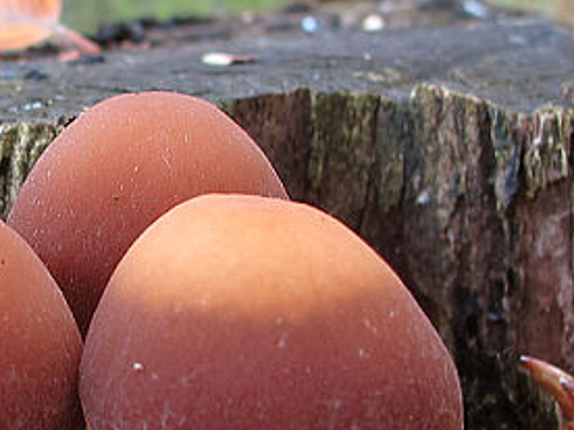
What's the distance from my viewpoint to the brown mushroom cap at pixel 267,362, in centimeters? 17.8 cm.
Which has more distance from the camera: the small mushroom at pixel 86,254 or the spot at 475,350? The spot at 475,350.
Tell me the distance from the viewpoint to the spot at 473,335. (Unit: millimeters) 265 mm.
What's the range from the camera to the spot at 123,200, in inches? 8.0 in.
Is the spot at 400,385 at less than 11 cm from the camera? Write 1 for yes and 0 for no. 0
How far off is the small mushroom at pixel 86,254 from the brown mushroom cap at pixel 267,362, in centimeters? 3.4 cm.
